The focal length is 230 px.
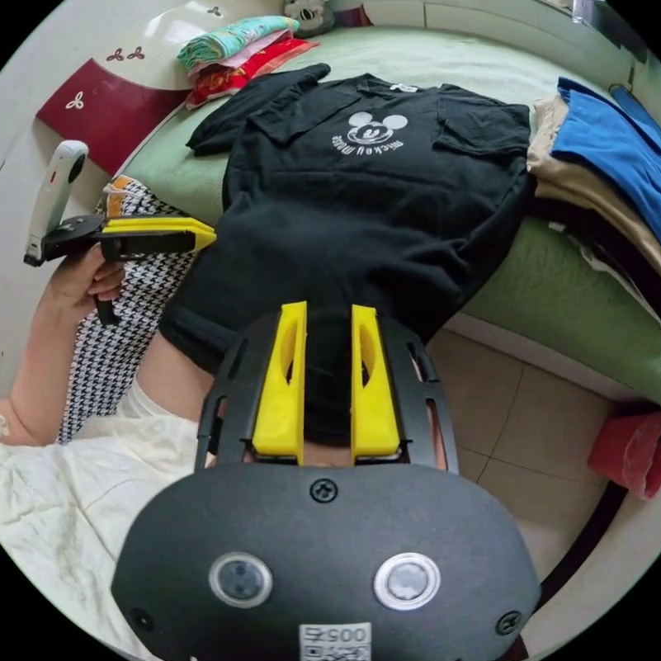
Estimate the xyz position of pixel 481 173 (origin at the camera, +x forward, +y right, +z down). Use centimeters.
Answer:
(21.6, 19.4, -19.8)

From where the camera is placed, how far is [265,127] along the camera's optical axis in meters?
0.345

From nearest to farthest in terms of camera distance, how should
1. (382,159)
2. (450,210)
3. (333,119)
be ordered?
1. (450,210)
2. (382,159)
3. (333,119)

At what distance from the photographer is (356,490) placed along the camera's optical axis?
47 millimetres

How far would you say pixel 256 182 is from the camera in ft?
1.138

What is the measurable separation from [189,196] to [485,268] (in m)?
0.611

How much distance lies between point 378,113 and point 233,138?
0.311 metres

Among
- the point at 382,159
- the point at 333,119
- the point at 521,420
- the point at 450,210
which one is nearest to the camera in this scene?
the point at 450,210

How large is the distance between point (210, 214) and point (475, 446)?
2.992 ft

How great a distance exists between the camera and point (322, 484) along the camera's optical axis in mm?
49

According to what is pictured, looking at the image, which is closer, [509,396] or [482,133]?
[482,133]

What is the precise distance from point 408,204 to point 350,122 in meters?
0.240

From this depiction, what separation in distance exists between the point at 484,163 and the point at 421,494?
36.2 centimetres

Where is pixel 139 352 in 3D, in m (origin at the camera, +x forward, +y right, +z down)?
(0.662, -0.683, 0.089)

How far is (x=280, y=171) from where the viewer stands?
1.085 feet

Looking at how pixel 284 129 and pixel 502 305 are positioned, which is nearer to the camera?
pixel 502 305

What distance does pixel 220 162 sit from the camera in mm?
399

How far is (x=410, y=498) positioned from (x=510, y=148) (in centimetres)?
39.7

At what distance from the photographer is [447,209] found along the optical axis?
0.228 metres

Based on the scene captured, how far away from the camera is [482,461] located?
1.715 feet

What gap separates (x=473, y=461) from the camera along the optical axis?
53.2 cm

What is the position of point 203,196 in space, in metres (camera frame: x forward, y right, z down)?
(0.420, -0.286, -0.294)
